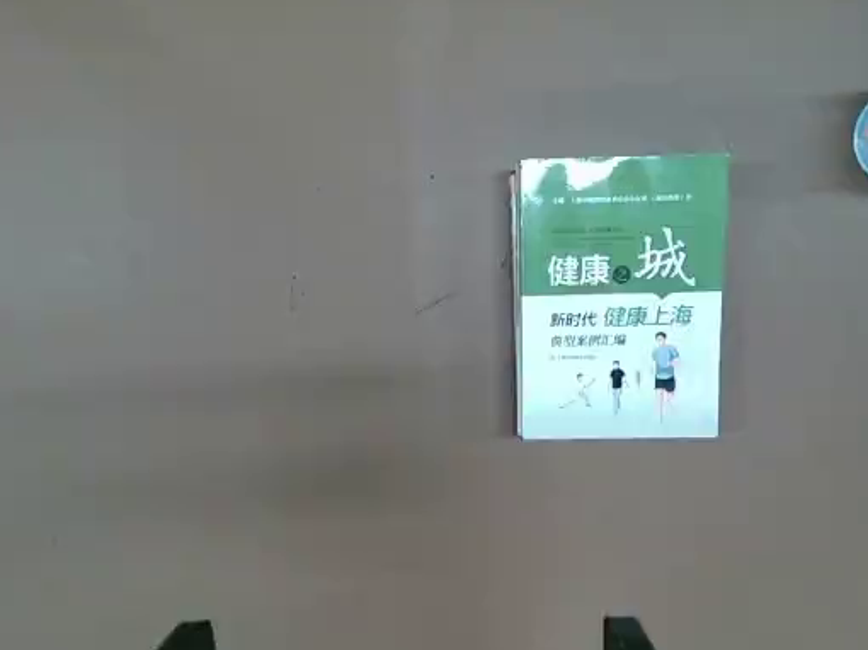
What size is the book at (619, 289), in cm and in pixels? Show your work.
Real size ≈ 23.9 cm
Edges: (619, 157), (619, 438)
Size in the image = 438 - 157 = 281 px
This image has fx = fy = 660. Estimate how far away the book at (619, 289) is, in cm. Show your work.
Distance from the camera = focal length · real size / size in the image = 660 · 23.9 / 281 = 56.1 cm
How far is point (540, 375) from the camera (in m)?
0.579
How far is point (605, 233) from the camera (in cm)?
55.5
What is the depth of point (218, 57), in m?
0.577
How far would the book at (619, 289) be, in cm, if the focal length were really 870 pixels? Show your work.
Distance from the camera = focal length · real size / size in the image = 870 · 23.9 / 281 = 74.0 cm
